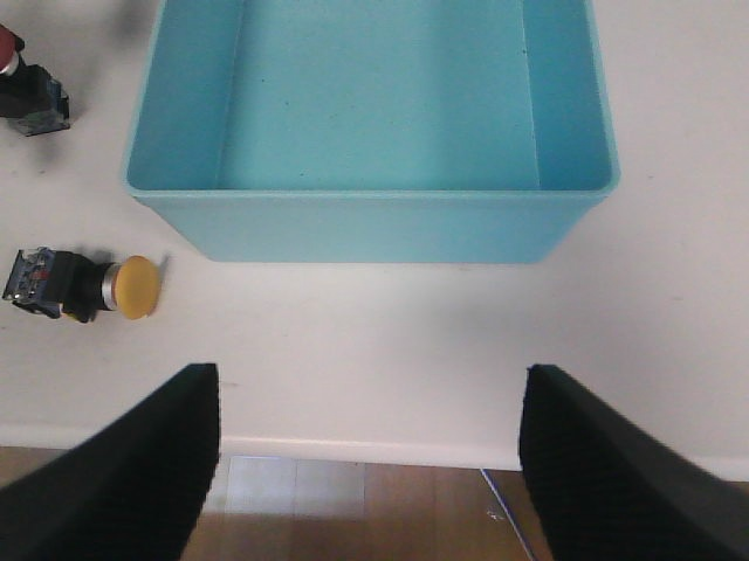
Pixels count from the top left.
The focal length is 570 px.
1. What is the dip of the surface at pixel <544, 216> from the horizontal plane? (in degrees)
Roughly 85 deg.
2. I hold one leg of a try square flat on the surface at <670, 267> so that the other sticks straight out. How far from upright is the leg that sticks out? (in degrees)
Roughly 0 deg.
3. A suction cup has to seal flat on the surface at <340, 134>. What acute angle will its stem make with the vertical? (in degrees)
Roughly 1 deg.
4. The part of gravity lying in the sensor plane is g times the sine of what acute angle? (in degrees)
Roughly 20 deg.
